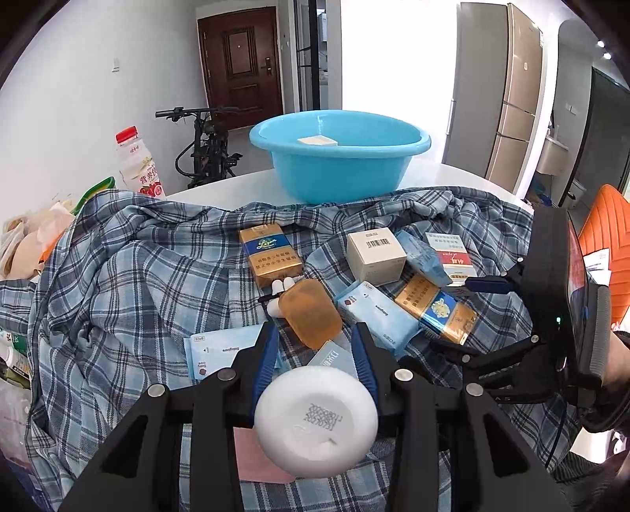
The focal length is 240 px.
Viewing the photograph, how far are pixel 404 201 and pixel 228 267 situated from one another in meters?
0.238

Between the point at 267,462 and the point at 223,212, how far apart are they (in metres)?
0.297

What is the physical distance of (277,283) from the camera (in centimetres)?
25.3

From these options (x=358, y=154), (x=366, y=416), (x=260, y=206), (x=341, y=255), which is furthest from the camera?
(x=260, y=206)

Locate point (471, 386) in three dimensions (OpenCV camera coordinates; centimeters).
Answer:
(5.6, 4.2, 6.5)

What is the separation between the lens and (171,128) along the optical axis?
149.8 cm

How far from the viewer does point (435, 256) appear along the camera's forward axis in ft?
0.726

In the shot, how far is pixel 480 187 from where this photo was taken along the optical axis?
458mm

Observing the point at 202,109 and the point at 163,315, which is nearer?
the point at 163,315

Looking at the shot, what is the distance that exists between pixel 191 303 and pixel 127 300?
8.3 centimetres

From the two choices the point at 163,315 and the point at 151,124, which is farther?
the point at 151,124

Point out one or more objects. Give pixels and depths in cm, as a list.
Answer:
- white bottle (315, 420): 5.8 cm
- blue basin (340, 158): 26.3 cm

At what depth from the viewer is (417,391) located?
67 mm

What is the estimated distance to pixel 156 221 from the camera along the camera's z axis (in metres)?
0.296

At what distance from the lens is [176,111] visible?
0.893 meters

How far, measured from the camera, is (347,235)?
0.890 feet

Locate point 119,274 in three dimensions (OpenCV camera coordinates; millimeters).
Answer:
(-224, 10, 211)

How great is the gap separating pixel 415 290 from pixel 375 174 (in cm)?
16.7
